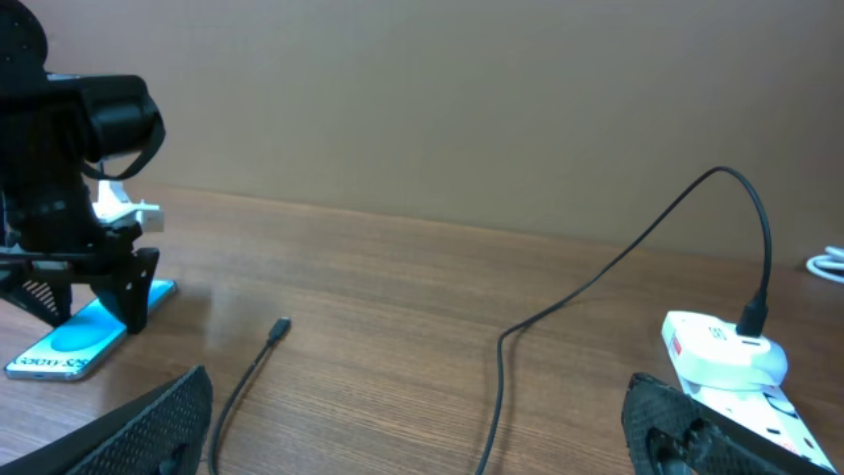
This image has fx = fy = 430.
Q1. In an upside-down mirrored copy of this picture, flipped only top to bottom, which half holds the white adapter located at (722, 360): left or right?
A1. right

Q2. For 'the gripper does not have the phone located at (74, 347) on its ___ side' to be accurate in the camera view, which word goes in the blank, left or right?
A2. right

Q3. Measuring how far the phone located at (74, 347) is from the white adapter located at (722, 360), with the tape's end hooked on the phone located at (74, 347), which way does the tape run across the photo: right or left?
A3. right

